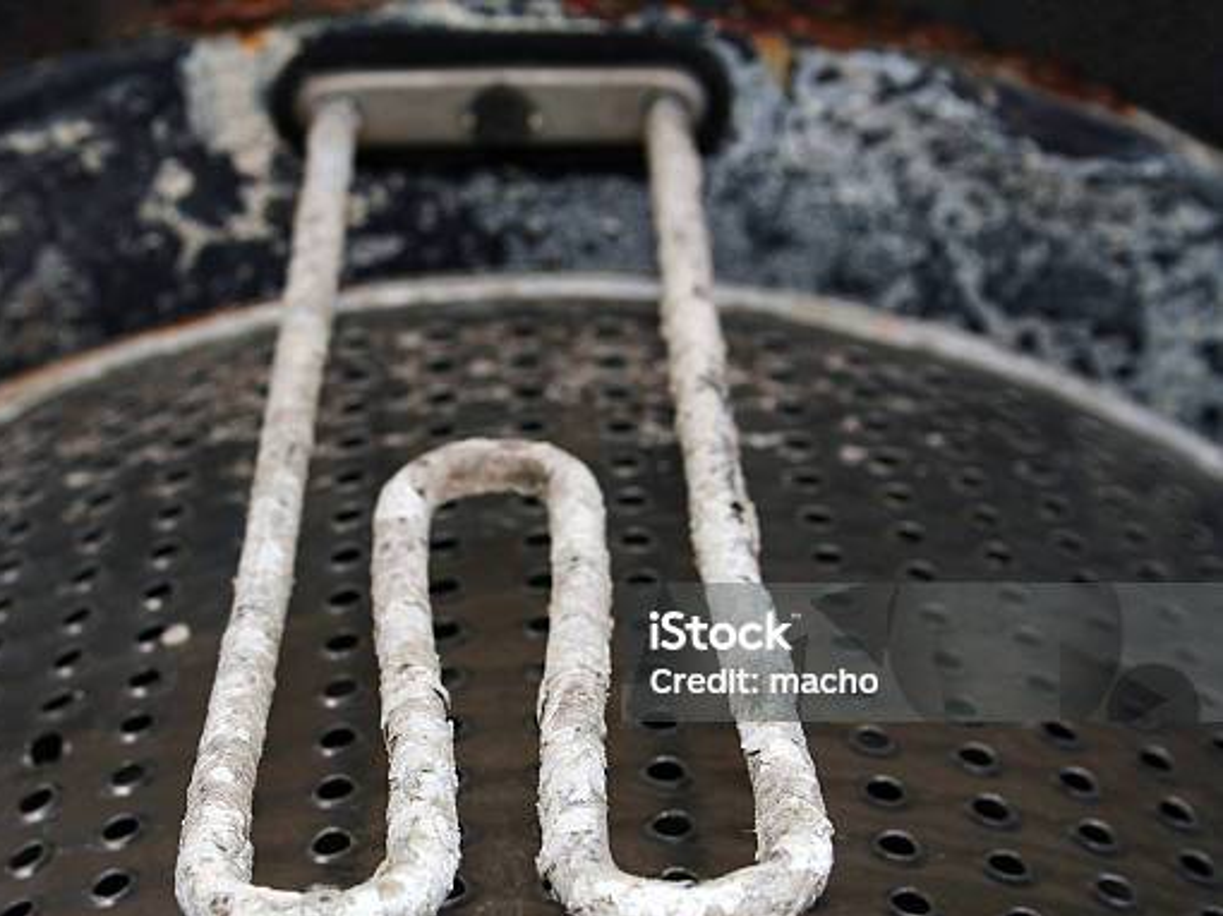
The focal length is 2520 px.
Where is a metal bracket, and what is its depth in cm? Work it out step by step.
Location: (502, 106)
Edge pixels: (296, 106), (703, 101)
Span in pixels = √((703 − 296)² + (106 − 101)²) = 407 px
Real span ≈ 7.2 cm
Distance from the camera = focal length × real span ÷ span in pixels = 2520 × 7.2 ÷ 407 = 44.6 cm
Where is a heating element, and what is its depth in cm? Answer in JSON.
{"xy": [408, 595], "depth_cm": 32.4}
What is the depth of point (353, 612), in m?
0.36
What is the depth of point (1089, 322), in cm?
45.5
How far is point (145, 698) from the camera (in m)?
0.35
